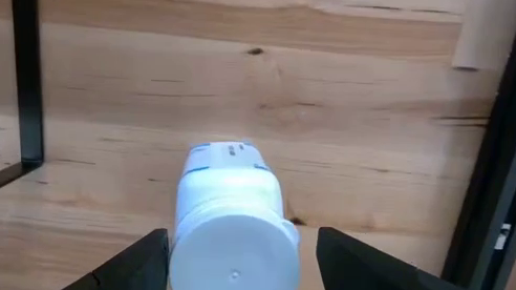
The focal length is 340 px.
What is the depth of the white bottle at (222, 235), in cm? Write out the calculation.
Physical span ≈ 3.5 cm
Opposite edges: (174, 235), (298, 235)
Span in the image = 298 - 174 = 124 px
Depth = focal length × physical span / span in the image = 340 × 3.5 / 124 = 9.6 cm
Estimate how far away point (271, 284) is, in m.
0.098
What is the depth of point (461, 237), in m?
0.185
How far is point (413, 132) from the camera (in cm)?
17.2
